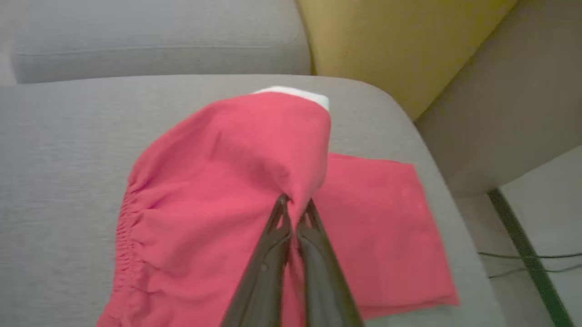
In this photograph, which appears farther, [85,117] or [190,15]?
[190,15]

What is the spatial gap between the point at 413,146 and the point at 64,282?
393mm

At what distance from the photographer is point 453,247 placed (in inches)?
9.13

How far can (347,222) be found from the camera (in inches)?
8.62

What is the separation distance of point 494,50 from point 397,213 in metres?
0.402

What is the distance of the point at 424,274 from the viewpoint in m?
0.208

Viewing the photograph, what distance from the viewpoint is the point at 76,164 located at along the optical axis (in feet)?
0.693

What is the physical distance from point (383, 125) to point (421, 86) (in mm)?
257

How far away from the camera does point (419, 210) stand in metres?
0.238

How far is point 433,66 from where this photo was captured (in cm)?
44.3

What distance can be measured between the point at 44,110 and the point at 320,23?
1.439ft

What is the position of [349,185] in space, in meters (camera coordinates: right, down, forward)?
(0.062, 0.004, 0.237)

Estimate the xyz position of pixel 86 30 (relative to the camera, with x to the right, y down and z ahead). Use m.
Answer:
(-0.347, -0.257, 0.358)

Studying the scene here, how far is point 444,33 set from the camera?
1.246 feet

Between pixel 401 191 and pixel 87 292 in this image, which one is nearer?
pixel 87 292

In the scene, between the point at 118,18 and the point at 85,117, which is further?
the point at 118,18

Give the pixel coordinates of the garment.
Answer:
[227, 191]

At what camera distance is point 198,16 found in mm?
402
